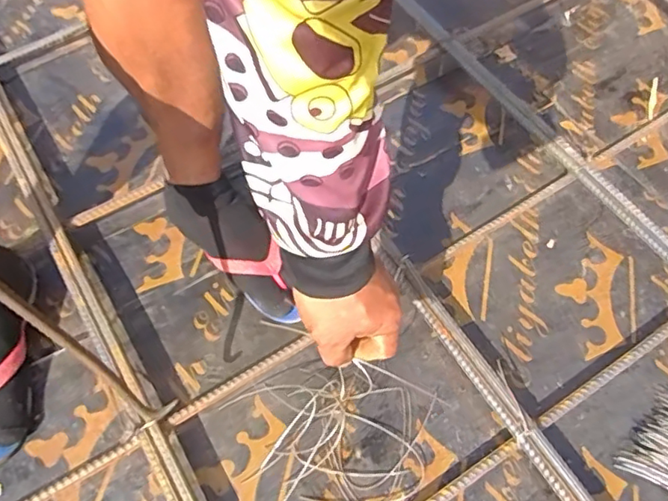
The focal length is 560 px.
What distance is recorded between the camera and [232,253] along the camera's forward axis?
2.173 ft

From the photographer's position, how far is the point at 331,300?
1.338 feet

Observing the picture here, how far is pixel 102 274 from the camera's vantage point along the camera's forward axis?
0.722m

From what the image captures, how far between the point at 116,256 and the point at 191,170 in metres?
0.183

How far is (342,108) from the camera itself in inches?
12.64

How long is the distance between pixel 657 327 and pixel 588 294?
0.278 ft

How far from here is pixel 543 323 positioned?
24.83 inches

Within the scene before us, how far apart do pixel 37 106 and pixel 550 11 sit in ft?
2.592

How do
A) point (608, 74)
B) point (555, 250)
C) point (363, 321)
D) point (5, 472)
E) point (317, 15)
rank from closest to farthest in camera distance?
point (317, 15), point (363, 321), point (5, 472), point (555, 250), point (608, 74)

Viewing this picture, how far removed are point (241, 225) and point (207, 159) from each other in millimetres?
89

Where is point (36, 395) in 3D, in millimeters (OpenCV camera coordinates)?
(-313, 156, 648)

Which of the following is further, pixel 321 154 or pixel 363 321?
pixel 363 321

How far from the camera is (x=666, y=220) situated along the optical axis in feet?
2.224

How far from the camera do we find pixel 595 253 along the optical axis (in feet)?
2.202

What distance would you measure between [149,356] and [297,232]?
369 mm

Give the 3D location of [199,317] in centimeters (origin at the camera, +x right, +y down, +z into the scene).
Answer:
(-15.3, 7.9, 68.3)

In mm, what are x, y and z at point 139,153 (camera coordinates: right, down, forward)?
(-261, -131, 825)

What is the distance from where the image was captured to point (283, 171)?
351 mm

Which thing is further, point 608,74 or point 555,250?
point 608,74

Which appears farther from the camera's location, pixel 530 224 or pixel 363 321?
pixel 530 224

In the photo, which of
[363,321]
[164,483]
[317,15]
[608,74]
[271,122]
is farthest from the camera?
[608,74]

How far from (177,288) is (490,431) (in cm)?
40.1

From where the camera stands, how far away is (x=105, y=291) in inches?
28.03
